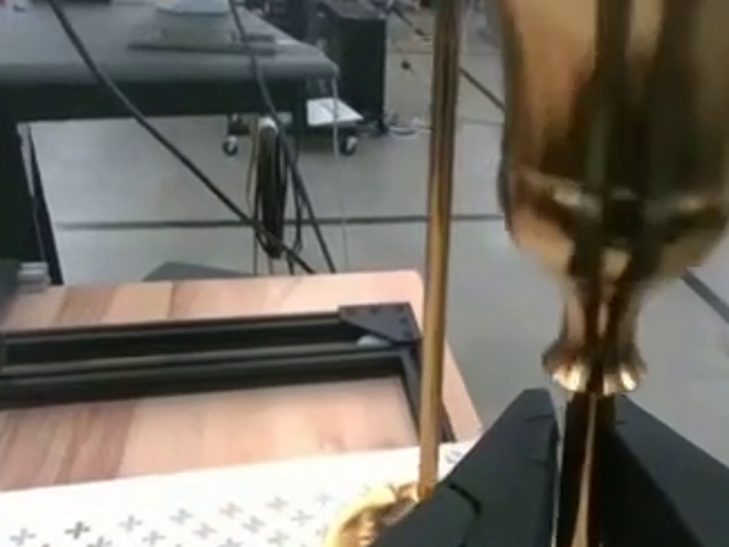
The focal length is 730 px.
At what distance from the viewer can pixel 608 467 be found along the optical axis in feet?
0.279

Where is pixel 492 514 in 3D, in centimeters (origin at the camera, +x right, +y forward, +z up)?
(1.2, 6.6, -2.2)

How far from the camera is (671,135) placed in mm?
76

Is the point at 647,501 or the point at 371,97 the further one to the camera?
the point at 371,97

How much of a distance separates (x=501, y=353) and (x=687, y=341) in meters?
0.619

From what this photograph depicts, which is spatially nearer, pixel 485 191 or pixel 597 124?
pixel 597 124

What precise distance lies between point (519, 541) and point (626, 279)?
0.036 meters

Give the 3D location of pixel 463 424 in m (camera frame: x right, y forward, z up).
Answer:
(0.069, 0.499, -0.105)

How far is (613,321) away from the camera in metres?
0.086

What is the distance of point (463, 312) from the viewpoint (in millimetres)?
2364

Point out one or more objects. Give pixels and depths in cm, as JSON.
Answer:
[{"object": "cup", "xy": [647, 93], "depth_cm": 7.4}]

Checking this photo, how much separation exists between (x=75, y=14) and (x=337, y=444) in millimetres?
851

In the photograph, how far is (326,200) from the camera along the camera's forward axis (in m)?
3.113

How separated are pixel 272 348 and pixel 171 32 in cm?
60.7

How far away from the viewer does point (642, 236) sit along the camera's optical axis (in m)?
0.080

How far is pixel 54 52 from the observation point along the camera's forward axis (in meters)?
0.889

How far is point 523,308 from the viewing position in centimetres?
237.3
